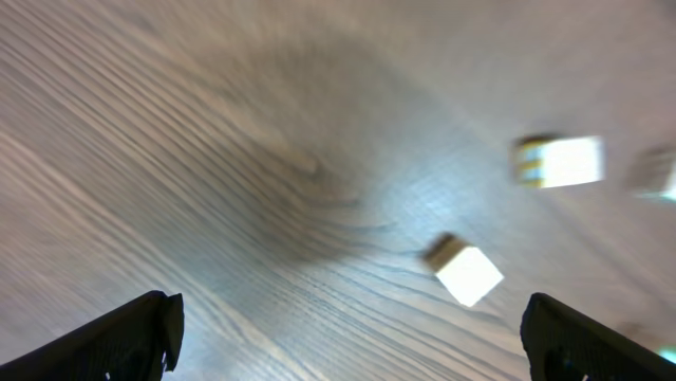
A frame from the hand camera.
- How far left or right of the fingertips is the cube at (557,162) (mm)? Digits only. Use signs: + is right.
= 142
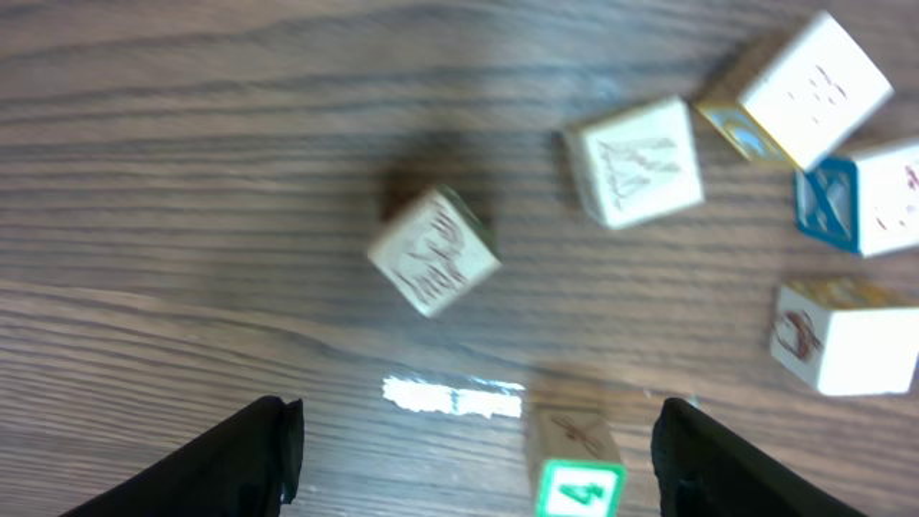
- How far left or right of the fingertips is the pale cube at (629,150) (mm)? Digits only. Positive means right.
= 50
